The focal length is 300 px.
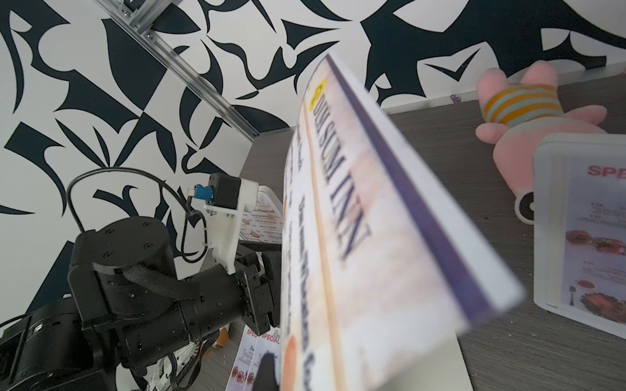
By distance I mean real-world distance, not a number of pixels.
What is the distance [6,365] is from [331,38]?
60.4cm

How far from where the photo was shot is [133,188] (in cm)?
70.7

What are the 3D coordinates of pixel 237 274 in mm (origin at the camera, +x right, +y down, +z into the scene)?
(-77, 73, 295)

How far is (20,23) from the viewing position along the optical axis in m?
0.539

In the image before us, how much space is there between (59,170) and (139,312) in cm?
54.8

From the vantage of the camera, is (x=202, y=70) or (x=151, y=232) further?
(x=202, y=70)

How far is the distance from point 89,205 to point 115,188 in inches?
2.49

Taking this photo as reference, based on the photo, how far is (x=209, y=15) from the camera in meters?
0.616

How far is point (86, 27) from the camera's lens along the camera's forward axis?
2.040 feet

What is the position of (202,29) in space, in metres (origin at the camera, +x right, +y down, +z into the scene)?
(-0.247, -0.343, 0.654)

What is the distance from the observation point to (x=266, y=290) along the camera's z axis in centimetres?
28.8

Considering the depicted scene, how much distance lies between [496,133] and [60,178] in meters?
0.786

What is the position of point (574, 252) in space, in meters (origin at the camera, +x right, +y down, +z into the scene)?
(0.224, 0.046, 0.280)

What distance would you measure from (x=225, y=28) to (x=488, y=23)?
483 mm

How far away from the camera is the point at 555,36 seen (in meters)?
0.453

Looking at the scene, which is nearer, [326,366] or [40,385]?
[326,366]

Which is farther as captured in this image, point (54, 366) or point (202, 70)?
point (202, 70)

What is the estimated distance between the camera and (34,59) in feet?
1.823

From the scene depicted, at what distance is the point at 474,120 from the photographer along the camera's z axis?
518mm

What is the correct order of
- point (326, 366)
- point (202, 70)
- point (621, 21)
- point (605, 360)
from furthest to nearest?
point (202, 70)
point (621, 21)
point (605, 360)
point (326, 366)

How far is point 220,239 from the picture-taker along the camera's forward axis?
0.310 metres

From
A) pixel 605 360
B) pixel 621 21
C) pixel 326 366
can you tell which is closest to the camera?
pixel 326 366

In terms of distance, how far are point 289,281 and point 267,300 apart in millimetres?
212
